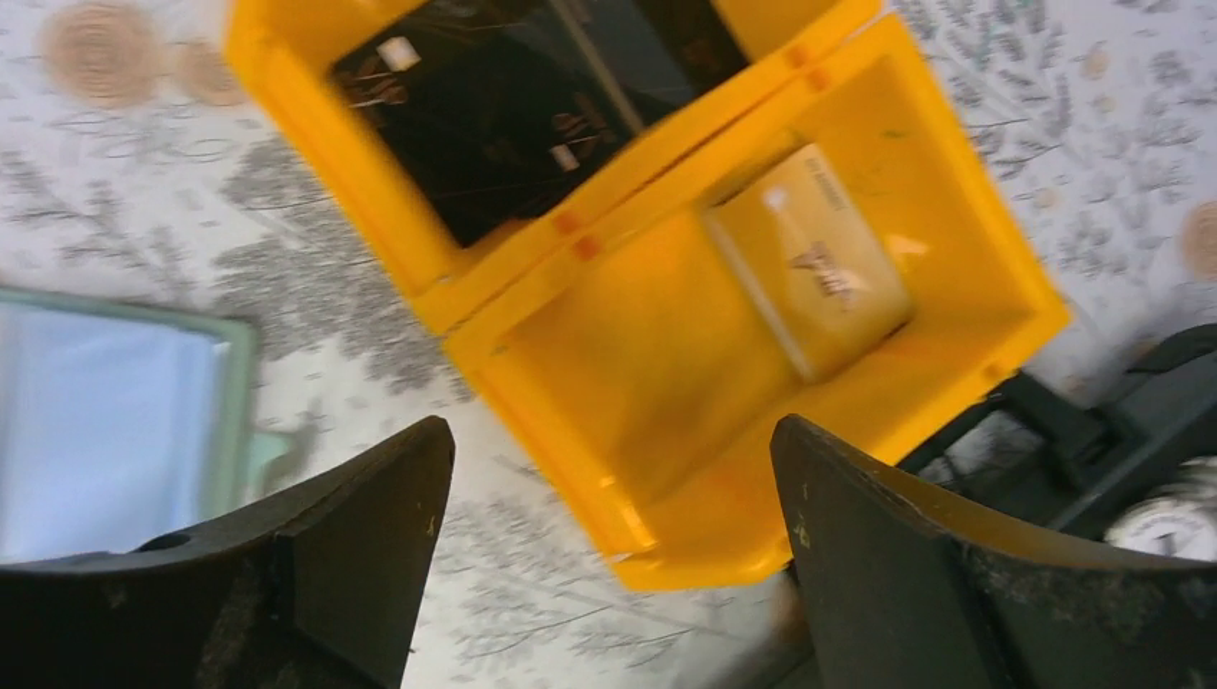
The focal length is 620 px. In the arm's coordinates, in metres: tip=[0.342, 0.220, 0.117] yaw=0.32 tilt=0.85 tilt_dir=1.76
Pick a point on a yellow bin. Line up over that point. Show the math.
Yellow bin: pixel (610, 343)
Going straight down, the gripper lands at: (576, 386)
Gap right in the image ≈ 0.015 m
Gap up in the image ≈ 0.018 m
Image right, in the arm's axes = (cos(yaw), sin(yaw)) = (cos(0.32), sin(0.32)) = (0.949, 0.315)
Image up, in the arm's axes = (-sin(yaw), cos(yaw)) = (-0.315, 0.949)
Move = gap right × image right + gap up × image up = 0.015 × (0.949, 0.315) + 0.018 × (-0.315, 0.949) = (0.009, 0.022) m
Target = tip + move = (0.342, 0.220) + (0.009, 0.022) = (0.351, 0.242) m
Length of the move = √(0.009² + 0.022²) = 0.024 m
Lined up before the move (within 0.02 m)? 0.024 ≥ 0.02, so no
